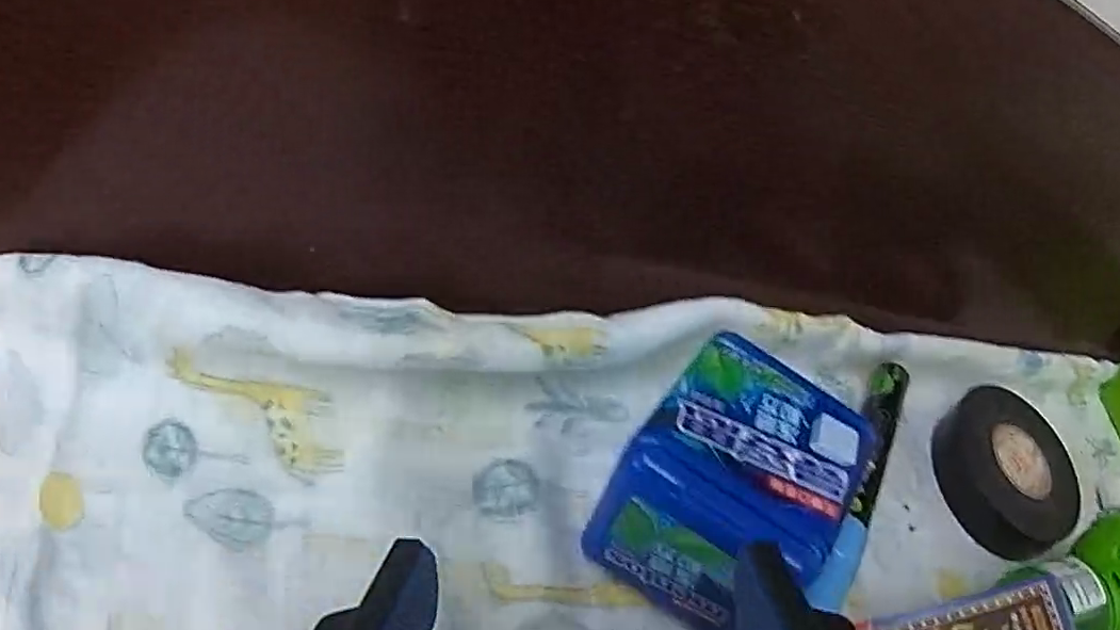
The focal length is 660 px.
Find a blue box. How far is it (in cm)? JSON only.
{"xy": [731, 471], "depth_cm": 14.8}
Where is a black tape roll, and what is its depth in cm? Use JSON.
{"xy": [1008, 471], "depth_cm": 22.4}
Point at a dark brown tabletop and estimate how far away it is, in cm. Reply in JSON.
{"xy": [486, 13], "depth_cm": 14.0}
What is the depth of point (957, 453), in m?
0.227
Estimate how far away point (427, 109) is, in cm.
15.9
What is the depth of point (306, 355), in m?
0.180
